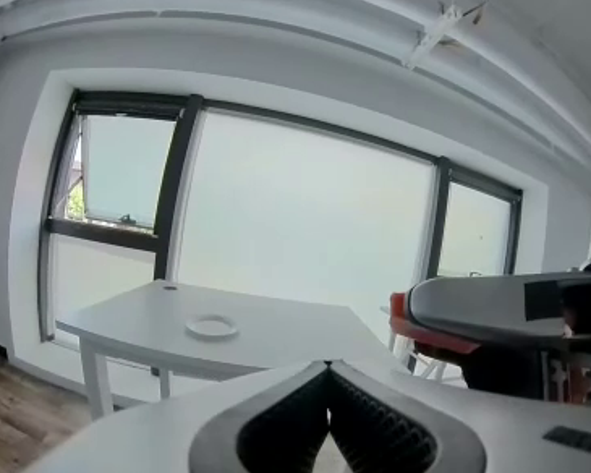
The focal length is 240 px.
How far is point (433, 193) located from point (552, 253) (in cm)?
114.3

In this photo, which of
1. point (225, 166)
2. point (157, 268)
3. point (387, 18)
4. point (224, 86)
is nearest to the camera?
point (387, 18)

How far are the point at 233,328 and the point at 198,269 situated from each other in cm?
83.8

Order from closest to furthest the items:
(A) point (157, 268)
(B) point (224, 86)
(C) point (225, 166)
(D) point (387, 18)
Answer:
1. (D) point (387, 18)
2. (B) point (224, 86)
3. (A) point (157, 268)
4. (C) point (225, 166)

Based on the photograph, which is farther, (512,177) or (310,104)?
(512,177)

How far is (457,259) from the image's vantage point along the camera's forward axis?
1.55 meters

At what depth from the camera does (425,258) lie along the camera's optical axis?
1.50m

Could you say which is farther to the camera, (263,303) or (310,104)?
(310,104)

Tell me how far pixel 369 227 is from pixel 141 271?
55.80 inches

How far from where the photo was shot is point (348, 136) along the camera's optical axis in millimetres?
1436

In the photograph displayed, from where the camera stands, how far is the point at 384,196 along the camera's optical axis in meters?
1.51

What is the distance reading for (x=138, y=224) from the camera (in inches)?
57.66

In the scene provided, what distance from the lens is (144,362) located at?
49.1cm

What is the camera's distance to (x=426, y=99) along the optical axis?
1.19 metres

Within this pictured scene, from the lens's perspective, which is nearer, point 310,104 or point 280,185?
point 310,104

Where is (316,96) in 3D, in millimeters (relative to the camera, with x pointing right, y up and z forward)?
(93, 708, 1134)

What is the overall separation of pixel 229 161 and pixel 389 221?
1071 mm

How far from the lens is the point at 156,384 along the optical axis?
121.8cm

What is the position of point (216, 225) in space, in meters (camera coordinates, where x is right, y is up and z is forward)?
(-0.464, 0.062, 1.416)

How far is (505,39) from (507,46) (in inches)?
1.61

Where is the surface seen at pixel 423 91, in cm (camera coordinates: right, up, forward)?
(72.3, 85.6, 118.3)

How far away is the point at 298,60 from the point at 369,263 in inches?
48.99

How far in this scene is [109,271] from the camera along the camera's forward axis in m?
1.33
